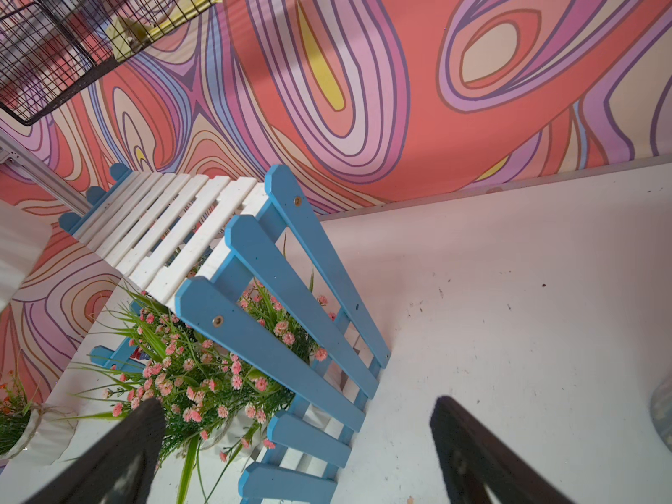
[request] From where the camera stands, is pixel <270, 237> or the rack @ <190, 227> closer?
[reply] Closer: pixel <270, 237>
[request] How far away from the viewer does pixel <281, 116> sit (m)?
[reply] Roughly 0.472 m.
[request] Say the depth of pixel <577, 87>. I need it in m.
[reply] Roughly 0.390 m from the viewpoint.
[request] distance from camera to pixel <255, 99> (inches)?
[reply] The camera is 18.0 in from pixel <255, 99>.
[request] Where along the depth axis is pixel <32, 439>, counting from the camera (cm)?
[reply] It's 42.9 cm away.
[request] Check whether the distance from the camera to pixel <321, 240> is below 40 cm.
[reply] Yes.
